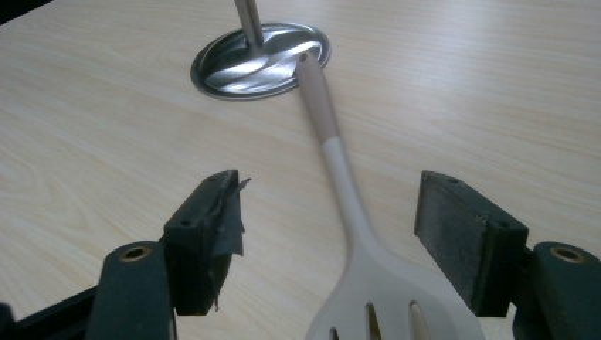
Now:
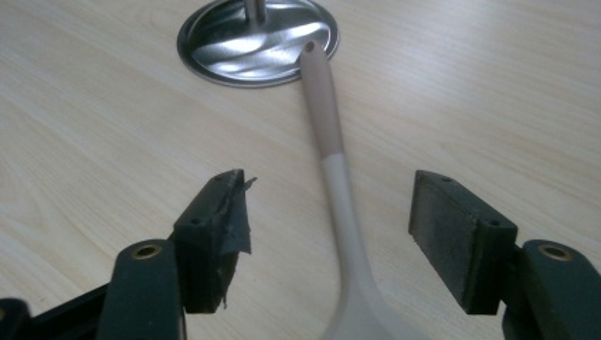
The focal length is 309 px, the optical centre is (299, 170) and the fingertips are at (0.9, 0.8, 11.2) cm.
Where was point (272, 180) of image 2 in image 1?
[279, 169]
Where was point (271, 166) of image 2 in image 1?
[277, 158]
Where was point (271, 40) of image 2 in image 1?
[271, 60]
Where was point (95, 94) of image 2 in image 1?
[125, 122]
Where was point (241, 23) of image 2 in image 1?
[244, 49]
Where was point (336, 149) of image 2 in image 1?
[332, 134]
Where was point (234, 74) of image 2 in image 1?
[240, 90]
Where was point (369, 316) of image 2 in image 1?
[375, 270]
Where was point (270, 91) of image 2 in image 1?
[272, 99]
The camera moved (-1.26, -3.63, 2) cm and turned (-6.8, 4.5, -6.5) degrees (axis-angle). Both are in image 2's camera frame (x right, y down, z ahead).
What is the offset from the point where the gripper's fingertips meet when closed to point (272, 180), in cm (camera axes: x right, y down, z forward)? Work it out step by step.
Same point in image 1: (279, 169)
Lens distortion: small
Without the rotation = (279, 169) rotated by (6.8, -4.5, 6.5) degrees = (257, 128)
Parallax in y = 128 - 180 = -52 px
Pixels from centre = 128 - 170 = -42 px
Depth = (focal length × move down - pixels from centre × move ahead) / parallax = (309 × (-3.63) - (-42) × 2) / (-52) = (-1121.67 - (-84)) / (-52) = -1037.67 / (-52) = 20.0 cm
Right of the camera = (x - centre x) × depth / focal length = (272 - 299) × 20.0 / 309 = -1.7 cm
Down from the camera = (y - centre y) × depth / focal length = (180 - 170) × 20.0 / 309 = 0.6 cm
Offset = (right, down, depth) - fingertips = (-1.7, 0.6, 20.0) - (0.9, 0.8, 11.2) = (-2.6, -0.2, 8.8) cm
Between the fingers? no
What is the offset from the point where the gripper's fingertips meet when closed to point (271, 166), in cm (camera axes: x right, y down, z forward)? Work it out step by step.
Same point in image 1: (277, 158)
Lens distortion: small
Without the rotation = (277, 158) rotated by (6.8, -4.5, 6.5) degrees = (256, 117)
Parallax in y = 117 - 166 = -49 px
Pixels from centre = 117 - 170 = -53 px
Depth = (focal length × move down - pixels from centre × move ahead) / parallax = (309 × (-3.63) - (-53) × 2) / (-49) = (-1121.67 - (-106)) / (-49) = -1015.67 / (-49) = 20.7 cm
Right of the camera = (x - centre x) × depth / focal length = (271 - 299) × 20.7 / 309 = -1.9 cm
Down from the camera = (y - centre y) × depth / focal length = (166 - 170) × 20.7 / 309 = -0.3 cm
Offset = (right, down, depth) - fingertips = (-1.9, -0.3, 20.7) - (0.9, 0.8, 11.2) = (-2.8, -1.1, 9.5) cm
Between the fingers? no
